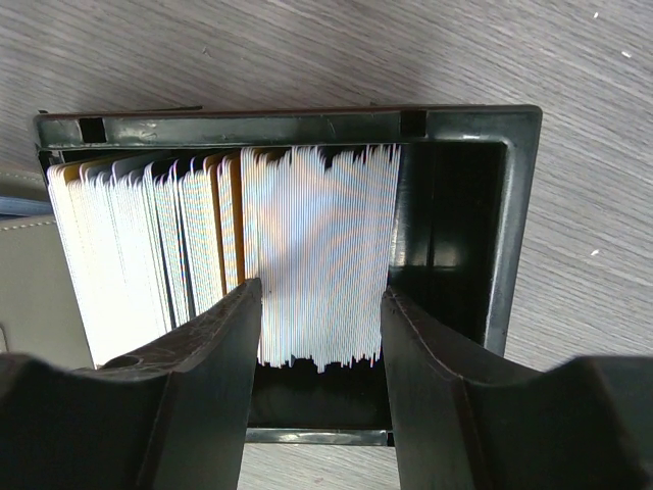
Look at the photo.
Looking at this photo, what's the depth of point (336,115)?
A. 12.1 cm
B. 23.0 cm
A.
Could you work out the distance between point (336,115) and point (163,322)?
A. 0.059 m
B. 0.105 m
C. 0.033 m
B.
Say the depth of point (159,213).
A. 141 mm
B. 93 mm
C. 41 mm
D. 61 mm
A.
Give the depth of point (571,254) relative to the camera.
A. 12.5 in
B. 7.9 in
B.
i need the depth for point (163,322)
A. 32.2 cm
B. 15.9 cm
B.
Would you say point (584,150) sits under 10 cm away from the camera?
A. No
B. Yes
A.
